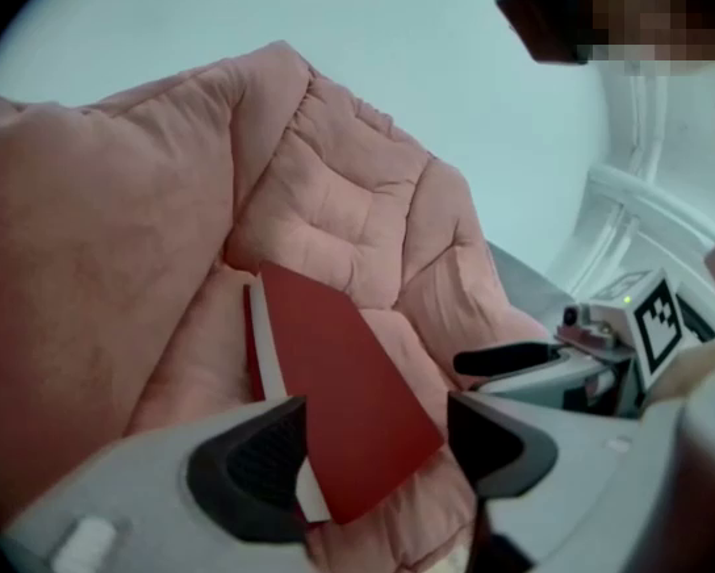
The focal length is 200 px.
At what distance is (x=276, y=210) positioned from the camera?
12.30 inches

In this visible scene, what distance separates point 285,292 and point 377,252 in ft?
0.820

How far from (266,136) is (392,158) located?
0.282 metres

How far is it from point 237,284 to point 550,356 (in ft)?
1.149

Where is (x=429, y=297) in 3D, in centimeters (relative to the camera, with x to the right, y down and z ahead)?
(13.7, 2.0, 36.1)

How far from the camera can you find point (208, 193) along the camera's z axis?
0.168m

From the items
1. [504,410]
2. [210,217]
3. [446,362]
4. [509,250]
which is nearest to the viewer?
[504,410]

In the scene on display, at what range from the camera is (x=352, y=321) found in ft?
0.899

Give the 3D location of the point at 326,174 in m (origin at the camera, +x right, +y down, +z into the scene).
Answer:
(-0.066, -0.234, 0.384)

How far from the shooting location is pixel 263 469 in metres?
0.059

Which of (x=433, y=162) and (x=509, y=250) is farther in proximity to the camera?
(x=509, y=250)

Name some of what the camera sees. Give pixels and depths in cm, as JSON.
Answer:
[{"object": "pink padded chair", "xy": [337, 203], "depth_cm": 39.3}, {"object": "red book", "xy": [337, 388], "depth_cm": 15.9}]

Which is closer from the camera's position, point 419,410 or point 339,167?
point 419,410

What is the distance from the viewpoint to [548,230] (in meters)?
1.064

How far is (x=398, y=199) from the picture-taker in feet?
1.515

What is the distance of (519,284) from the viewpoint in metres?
0.423

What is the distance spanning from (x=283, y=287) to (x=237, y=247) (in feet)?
0.378

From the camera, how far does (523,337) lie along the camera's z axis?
0.225 metres
